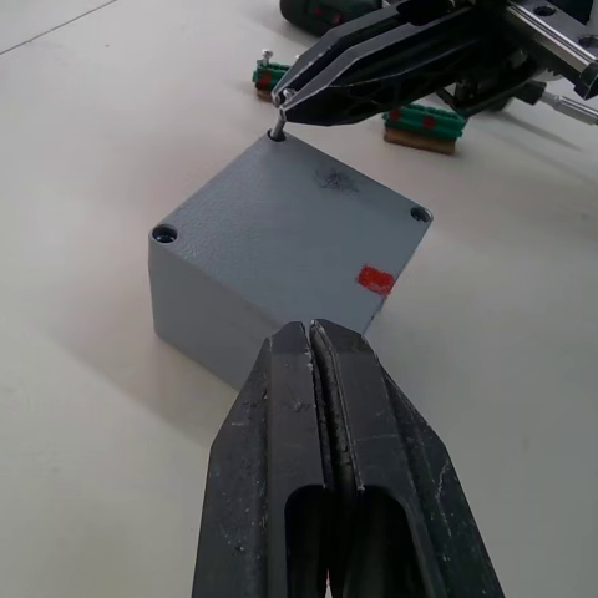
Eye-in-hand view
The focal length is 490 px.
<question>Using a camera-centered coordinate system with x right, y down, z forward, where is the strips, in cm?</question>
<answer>(9.9, -10.1, 28.5)</answer>
